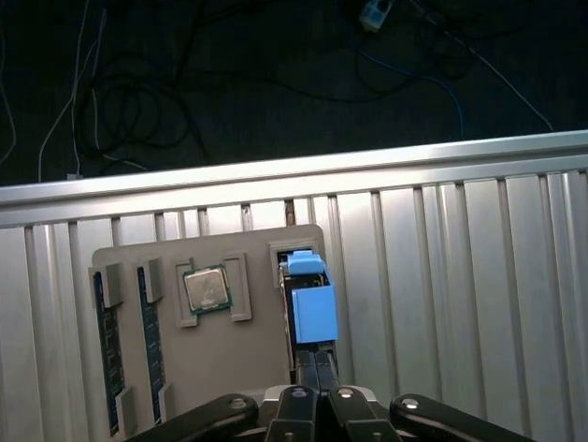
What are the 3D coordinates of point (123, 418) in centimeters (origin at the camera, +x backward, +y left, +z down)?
(-30.3, 14.2, 16.4)

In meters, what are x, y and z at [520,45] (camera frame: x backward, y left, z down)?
(-1.190, -0.733, -0.568)

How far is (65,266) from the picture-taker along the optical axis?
1.096 ft

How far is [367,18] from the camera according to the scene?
1.164 meters

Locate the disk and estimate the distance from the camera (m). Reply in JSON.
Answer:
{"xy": [309, 309], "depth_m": 0.178}

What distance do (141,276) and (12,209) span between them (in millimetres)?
148

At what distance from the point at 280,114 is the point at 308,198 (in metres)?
0.887

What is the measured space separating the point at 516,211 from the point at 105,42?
1292 mm

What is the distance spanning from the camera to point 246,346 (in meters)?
0.328

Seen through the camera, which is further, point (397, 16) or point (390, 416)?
point (397, 16)

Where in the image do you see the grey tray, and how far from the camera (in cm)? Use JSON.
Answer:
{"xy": [229, 371], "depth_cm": 32.7}

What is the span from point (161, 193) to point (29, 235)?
0.127 meters

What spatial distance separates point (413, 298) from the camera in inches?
13.36

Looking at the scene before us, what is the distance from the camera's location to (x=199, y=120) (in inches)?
45.91

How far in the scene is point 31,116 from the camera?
1176mm

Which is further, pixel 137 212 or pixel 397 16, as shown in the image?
pixel 397 16

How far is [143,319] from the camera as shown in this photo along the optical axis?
0.984 ft

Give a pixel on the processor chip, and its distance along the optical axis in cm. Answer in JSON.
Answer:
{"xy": [208, 288], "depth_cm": 31.6}

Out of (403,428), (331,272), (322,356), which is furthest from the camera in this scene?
(331,272)

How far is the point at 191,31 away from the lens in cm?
116.8
